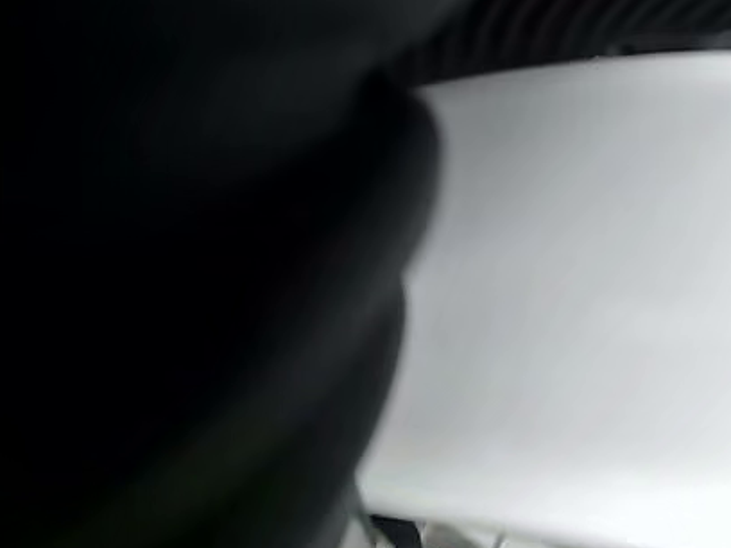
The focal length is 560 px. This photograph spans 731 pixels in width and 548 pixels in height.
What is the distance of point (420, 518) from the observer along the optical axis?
5.24 inches

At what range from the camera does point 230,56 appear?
0.08m

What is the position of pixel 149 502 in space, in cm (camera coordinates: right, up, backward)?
(-3.4, -3.6, -9.2)

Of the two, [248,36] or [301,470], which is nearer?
[248,36]

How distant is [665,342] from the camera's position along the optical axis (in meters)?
0.09

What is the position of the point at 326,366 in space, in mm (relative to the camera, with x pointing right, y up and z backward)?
(-7, -16, -98)

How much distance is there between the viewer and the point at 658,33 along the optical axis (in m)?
0.09

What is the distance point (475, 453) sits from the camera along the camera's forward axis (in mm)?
113

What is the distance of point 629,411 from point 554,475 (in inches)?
0.80

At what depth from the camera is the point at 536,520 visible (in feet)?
0.36

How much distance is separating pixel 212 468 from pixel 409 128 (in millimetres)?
65

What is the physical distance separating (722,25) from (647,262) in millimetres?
40

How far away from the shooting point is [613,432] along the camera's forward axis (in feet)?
0.33

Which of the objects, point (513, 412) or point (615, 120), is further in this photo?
point (513, 412)

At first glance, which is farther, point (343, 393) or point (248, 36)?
point (343, 393)

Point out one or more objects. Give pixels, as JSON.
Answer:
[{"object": "white plate", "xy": [715, 316]}]

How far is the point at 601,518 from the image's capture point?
0.348ft
